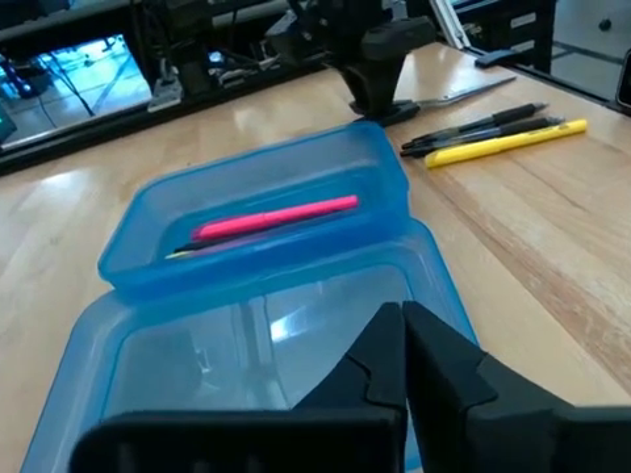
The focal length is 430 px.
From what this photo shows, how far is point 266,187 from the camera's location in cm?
38.5

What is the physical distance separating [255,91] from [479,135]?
0.378 m

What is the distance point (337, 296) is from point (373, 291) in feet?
0.075

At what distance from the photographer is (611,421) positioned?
33 millimetres

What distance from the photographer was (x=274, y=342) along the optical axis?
0.807 ft

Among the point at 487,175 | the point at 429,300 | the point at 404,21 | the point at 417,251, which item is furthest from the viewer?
the point at 404,21

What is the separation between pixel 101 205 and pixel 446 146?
35.0 cm

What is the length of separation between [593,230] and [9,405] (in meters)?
0.365

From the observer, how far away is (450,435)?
0.065m

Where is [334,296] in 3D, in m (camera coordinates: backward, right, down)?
(-0.260, 0.012, 0.037)

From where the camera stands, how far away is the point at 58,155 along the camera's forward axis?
62.2cm

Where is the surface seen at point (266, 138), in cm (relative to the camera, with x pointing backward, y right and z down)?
(-48.6, -5.4, -11.0)

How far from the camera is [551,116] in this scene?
1.171 feet

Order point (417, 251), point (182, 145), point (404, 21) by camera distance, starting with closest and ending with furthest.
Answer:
point (417, 251) → point (404, 21) → point (182, 145)

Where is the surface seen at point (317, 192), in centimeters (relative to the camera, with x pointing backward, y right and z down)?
(-36.3, 0.2, -3.7)

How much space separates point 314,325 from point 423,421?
0.167 metres

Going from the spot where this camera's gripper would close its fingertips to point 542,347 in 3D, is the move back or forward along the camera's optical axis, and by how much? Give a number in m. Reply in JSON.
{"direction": "forward", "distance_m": 0.087}

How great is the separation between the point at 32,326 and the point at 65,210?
186 millimetres

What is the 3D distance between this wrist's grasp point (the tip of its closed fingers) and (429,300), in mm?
135

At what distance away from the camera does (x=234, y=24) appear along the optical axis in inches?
30.99

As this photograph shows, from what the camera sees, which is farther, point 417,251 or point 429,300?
point 417,251

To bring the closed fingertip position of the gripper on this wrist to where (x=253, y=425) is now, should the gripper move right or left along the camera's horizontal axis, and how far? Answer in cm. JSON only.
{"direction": "left", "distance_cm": 2.6}

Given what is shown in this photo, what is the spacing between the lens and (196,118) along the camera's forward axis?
603mm

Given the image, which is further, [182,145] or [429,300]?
[182,145]

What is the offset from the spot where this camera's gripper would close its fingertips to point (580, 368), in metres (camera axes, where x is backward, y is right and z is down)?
(-0.073, 0.099, 0.040)

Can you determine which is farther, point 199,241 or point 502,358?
point 199,241

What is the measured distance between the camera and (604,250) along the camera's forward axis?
8.98 inches
